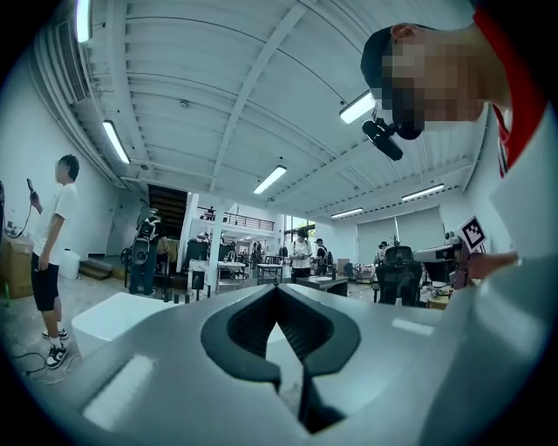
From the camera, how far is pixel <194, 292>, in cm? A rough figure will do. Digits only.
255
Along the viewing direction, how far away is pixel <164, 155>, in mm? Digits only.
2202
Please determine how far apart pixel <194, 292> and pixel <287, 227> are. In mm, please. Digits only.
3654
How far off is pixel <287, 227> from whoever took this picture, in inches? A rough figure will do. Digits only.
198
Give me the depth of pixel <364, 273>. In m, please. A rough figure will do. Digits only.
4.62
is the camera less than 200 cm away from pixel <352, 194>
nope
